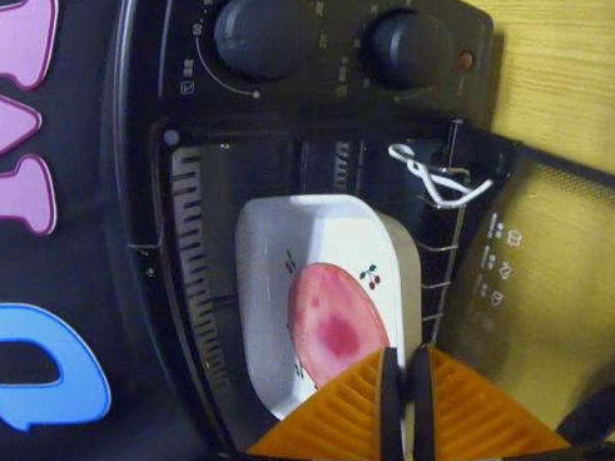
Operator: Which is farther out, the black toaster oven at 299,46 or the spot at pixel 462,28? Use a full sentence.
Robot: Of the pair the black toaster oven at 299,46 and the spot at pixel 462,28, the one farther out is the spot at pixel 462,28.
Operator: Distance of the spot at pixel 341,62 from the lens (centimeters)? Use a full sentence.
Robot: The spot at pixel 341,62 lies at roughly 14cm from the camera.
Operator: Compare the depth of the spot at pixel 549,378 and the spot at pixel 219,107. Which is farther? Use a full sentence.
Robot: Given the spot at pixel 549,378 and the spot at pixel 219,107, the farther one from the lens is the spot at pixel 549,378.
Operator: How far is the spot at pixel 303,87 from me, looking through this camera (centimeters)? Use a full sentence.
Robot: From where the picture was taken, the spot at pixel 303,87 is about 14cm away.
